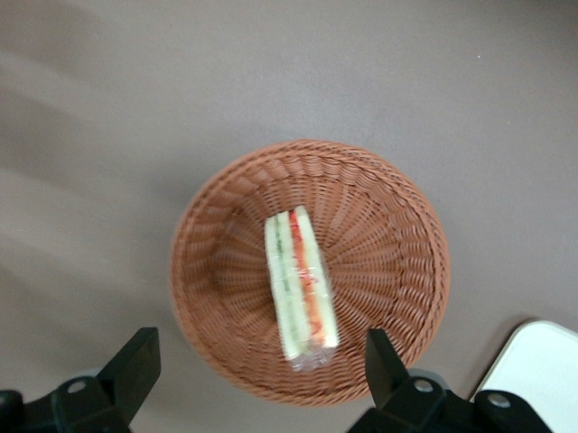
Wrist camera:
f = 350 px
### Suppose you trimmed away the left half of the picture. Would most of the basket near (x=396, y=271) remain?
yes

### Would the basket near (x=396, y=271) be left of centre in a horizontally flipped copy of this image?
yes

